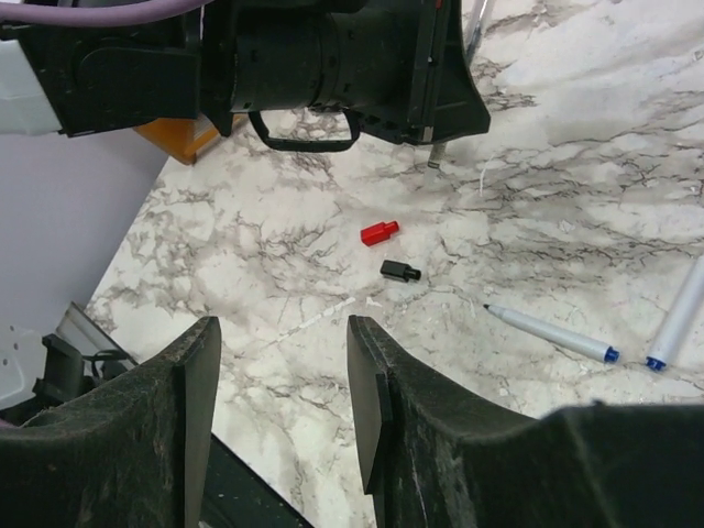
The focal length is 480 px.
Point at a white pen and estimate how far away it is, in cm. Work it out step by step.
Position in the image: (583, 345)
Edges: (489, 311), (617, 357)
Size in the image = √((617 − 489)² + (357 − 311)²) = 136 px
Real size ≈ 8.2 cm
Distance from the camera = focal length × real size / size in the image = 480 × 8.2 / 136 = 28.9 cm
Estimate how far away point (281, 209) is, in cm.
53.1
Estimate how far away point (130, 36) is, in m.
0.22
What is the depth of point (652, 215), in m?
0.30
